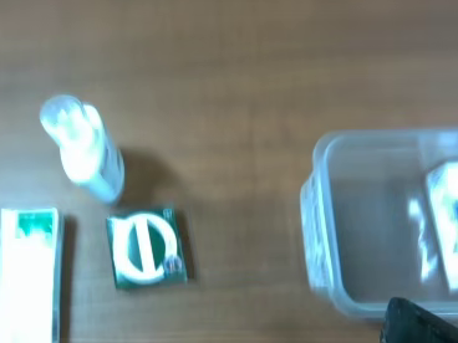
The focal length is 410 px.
From the hand's current position, the container near 372,254 is to the right.
The small green-labelled box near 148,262 appears at a camera distance of 35cm.
The container near 372,254 sits 37cm from the camera.
Measured left/right from the fingertips, the small green-labelled box sits 4cm to the left.
